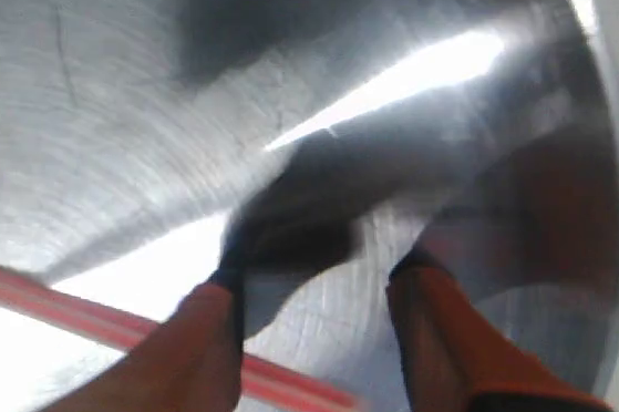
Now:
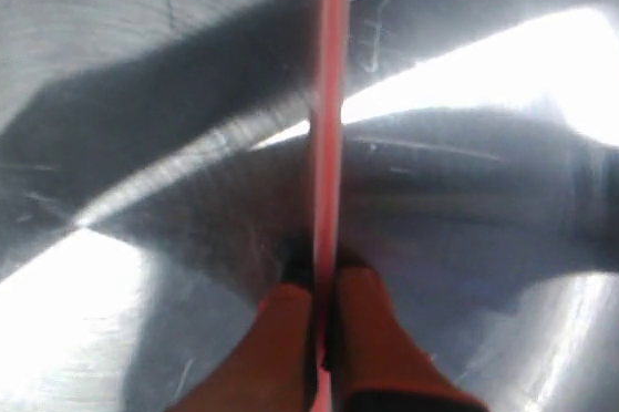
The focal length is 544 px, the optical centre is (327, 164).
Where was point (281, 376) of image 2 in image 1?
on the gripper
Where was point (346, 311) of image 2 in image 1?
on the gripper
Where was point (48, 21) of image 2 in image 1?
out of view
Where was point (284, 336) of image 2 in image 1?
on the gripper
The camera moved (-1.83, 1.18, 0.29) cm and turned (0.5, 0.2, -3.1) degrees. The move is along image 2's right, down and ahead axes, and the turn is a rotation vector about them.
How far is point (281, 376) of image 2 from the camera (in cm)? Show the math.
In image 1: it moves with the camera, so can't triangulate
Depth by eye ≈ 7.5 cm
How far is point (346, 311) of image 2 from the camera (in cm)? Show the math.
In image 1: it moves with the camera, so can't triangulate
Depth by eye ≈ 9.4 cm
